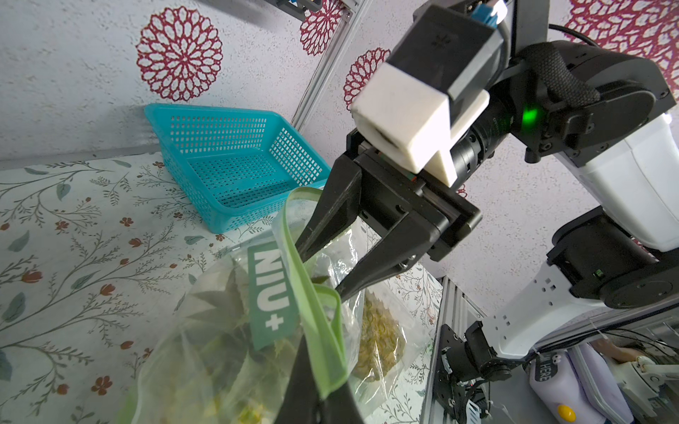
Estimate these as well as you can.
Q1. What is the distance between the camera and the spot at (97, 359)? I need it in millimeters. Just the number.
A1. 265

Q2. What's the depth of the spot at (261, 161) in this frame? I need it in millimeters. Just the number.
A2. 658

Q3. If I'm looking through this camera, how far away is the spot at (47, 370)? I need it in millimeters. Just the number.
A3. 242

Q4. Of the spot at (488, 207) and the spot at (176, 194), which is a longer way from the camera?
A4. spot at (488, 207)

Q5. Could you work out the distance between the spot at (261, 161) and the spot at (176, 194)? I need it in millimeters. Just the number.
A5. 253

